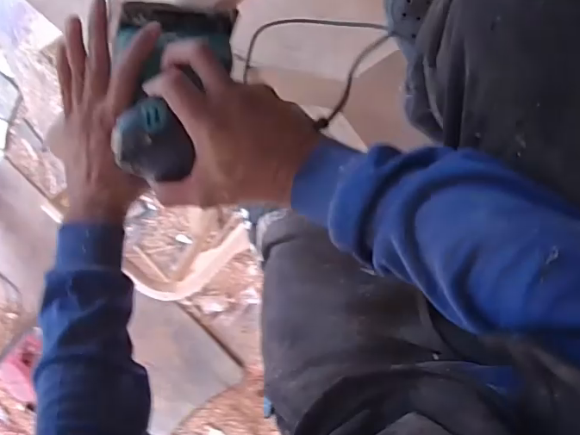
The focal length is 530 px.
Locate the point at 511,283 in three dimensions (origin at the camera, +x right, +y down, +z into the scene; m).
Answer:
(0.120, 0.035, 0.269)

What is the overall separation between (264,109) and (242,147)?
0.101ft

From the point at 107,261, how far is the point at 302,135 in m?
0.176

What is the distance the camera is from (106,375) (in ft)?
1.168

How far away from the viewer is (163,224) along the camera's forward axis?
215.8 cm

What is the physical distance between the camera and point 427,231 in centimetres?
30.7

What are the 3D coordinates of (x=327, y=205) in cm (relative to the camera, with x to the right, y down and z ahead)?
(2.5, -0.8, 36.1)

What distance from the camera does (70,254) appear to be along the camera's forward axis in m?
0.392

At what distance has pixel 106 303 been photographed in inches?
14.83

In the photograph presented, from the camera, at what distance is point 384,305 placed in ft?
1.545

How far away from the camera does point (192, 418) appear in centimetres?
252.8

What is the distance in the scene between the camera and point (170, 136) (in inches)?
14.33

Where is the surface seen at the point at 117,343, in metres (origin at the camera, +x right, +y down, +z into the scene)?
(-0.133, 0.092, 0.381)

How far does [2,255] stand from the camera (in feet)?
7.260
